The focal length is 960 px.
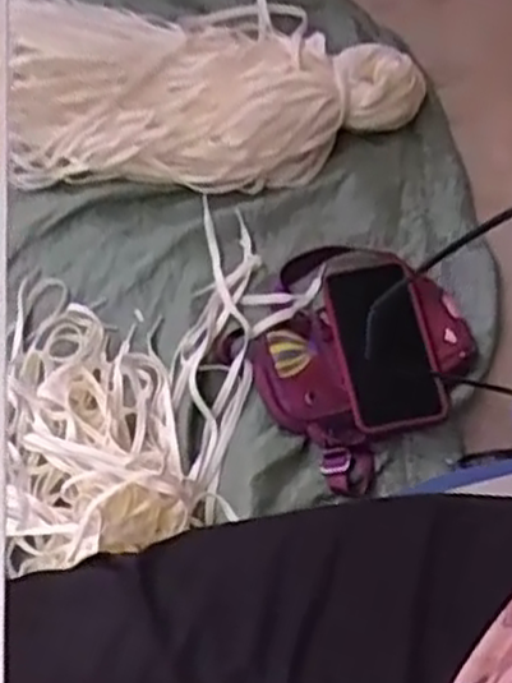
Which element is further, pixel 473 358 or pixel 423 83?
pixel 423 83

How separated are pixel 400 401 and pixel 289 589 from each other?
0.491 meters

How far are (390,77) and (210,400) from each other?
378 millimetres

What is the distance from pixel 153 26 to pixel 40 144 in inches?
7.51

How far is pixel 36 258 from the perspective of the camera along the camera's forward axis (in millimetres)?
981

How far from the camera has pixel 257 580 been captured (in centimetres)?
41.7

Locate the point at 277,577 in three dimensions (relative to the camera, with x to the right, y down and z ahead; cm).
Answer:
(1.0, 10.5, 41.7)

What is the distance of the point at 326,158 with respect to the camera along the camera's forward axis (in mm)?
1022

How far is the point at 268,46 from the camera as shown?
1.079 m

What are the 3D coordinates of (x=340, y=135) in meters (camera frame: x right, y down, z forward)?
(0.088, -0.207, 1.045)

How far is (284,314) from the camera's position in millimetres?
906

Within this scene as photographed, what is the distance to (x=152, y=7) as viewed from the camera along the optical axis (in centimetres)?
117.1

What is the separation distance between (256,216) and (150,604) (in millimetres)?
620

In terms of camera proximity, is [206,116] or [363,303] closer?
[363,303]

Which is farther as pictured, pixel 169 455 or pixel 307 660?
pixel 169 455

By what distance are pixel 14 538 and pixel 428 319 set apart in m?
0.414

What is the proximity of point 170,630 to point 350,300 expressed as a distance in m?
0.538

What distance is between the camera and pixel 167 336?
0.926 meters

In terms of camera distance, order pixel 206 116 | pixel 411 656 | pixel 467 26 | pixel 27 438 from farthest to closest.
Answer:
1. pixel 467 26
2. pixel 206 116
3. pixel 27 438
4. pixel 411 656

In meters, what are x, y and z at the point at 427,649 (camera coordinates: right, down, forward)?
(0.073, 0.130, 0.389)

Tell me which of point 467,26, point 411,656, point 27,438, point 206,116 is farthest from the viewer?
point 467,26

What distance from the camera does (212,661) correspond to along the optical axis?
398 mm

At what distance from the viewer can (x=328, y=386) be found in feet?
2.851
